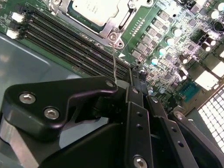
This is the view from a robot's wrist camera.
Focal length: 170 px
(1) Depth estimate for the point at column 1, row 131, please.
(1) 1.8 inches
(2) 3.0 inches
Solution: (2) 3.0 inches
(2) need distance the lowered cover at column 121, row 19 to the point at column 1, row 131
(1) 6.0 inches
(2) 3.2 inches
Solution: (1) 6.0 inches
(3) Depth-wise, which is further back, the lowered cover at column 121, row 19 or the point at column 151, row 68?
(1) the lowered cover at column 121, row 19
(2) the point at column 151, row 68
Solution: (2) the point at column 151, row 68
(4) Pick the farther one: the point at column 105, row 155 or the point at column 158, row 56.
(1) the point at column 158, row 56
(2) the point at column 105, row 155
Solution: (1) the point at column 158, row 56
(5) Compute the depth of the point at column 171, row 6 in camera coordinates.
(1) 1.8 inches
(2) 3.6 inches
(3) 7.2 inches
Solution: (3) 7.2 inches
